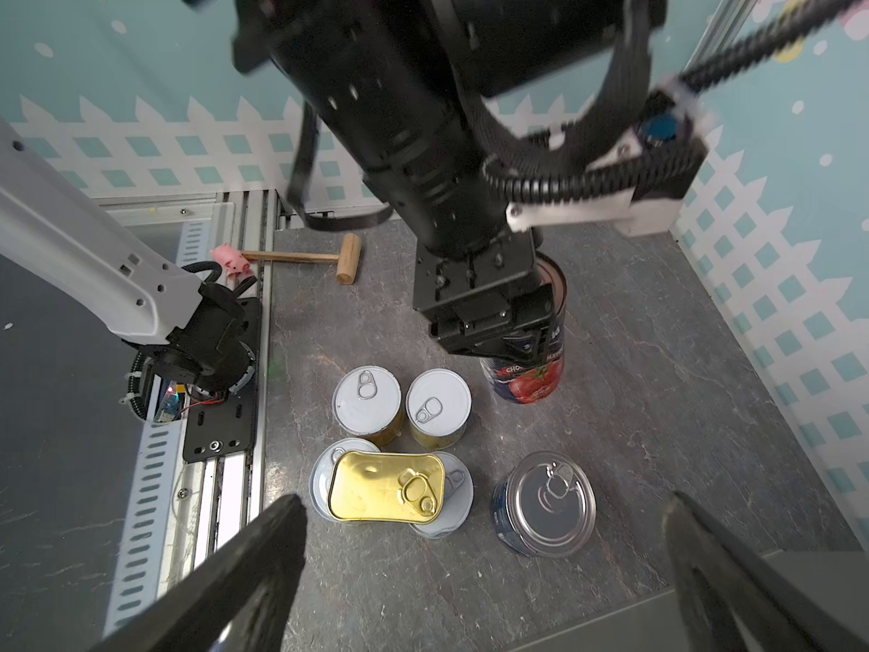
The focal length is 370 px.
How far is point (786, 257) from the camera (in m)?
0.548
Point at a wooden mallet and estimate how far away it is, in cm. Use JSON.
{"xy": [345, 259], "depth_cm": 54.6}
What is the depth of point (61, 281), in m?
0.265
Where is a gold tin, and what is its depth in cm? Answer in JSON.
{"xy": [385, 485], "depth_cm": 32.8}
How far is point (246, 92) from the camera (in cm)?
49.9
